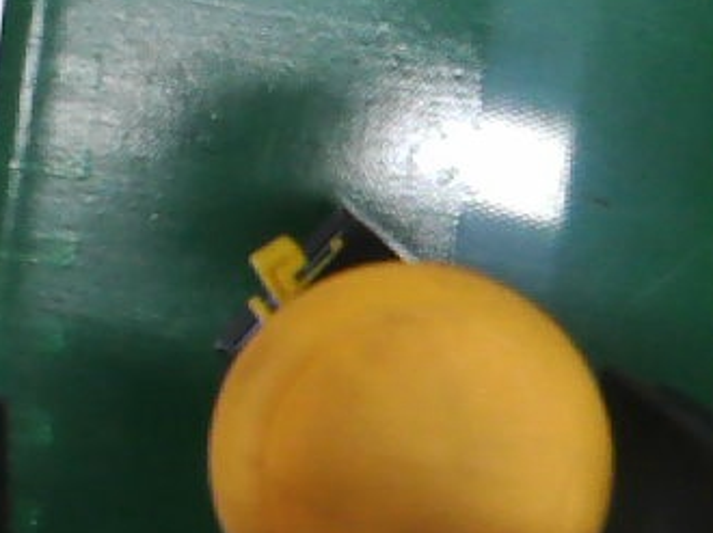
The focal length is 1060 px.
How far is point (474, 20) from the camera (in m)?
0.170
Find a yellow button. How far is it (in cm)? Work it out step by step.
Pixel: (413, 447)
Opposite edges: (210, 463), (610, 463)
Apparent size = 610 - 210 = 400 px
Actual size ≈ 4.3 cm
Distance = focal length * actual size / apparent size = 1060 * 4.3 / 400 = 11.4 cm
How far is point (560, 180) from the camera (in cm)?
17.2
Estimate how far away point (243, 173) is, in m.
0.172
